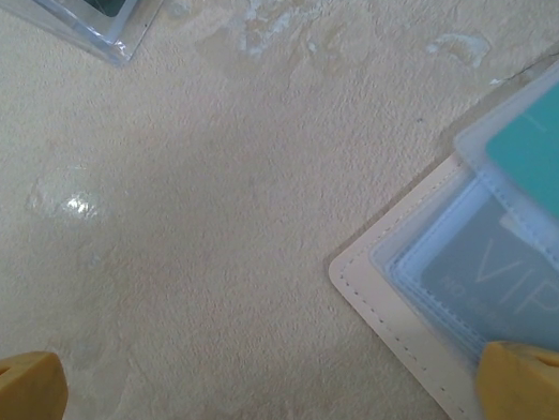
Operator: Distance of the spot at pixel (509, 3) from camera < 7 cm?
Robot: Nope.
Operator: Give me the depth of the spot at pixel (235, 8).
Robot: 13.4 cm.
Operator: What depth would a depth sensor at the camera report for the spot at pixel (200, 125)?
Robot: 13.1 cm.
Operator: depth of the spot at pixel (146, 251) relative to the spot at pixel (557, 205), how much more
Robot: 3.4 cm.
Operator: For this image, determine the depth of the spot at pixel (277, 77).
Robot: 12.6 cm.
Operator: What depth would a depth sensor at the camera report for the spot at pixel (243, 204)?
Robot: 12.3 cm.
